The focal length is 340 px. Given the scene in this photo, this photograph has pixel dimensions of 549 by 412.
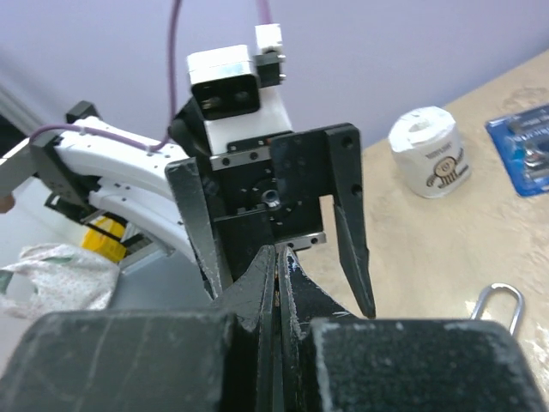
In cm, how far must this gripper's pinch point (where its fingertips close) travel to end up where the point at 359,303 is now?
8.6

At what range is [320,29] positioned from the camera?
63.1cm

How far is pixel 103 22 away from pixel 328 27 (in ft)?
1.325

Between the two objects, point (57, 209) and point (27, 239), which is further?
point (27, 239)

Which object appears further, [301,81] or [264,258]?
[301,81]

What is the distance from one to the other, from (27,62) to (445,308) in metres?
0.809

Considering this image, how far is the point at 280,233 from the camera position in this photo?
27.2 cm

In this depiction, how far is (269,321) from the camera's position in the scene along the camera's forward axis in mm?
73

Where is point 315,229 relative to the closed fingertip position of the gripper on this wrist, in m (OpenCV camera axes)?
(0.029, -0.003, 0.124)

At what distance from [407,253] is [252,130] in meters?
0.385

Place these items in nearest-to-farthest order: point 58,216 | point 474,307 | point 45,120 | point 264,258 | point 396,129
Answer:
point 264,258
point 474,307
point 396,129
point 45,120
point 58,216

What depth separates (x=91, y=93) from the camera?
2.153ft

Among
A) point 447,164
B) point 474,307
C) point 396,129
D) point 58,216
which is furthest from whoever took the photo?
point 58,216

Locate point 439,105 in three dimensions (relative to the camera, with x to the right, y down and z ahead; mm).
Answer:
(353, -237, 747)

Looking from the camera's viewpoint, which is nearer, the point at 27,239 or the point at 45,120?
the point at 45,120

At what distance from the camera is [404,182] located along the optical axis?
633 mm

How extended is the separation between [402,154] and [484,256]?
0.618ft

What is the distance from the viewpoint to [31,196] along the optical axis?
2.765 m

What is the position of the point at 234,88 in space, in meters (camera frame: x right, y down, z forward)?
(-0.029, -0.076, 0.208)

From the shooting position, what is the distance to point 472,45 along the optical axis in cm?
67.9

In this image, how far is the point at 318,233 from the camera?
0.270m

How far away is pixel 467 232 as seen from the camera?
0.500m

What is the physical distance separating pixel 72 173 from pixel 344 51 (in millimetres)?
526

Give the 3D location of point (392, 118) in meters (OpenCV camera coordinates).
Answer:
(0.250, -0.209, 0.755)

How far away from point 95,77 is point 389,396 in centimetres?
76.2

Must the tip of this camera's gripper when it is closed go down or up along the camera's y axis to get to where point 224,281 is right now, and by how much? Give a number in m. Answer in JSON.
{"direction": "down", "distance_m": 0.026}

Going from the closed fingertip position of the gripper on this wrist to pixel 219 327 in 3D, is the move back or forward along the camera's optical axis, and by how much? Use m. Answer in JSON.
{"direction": "back", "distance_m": 0.116}
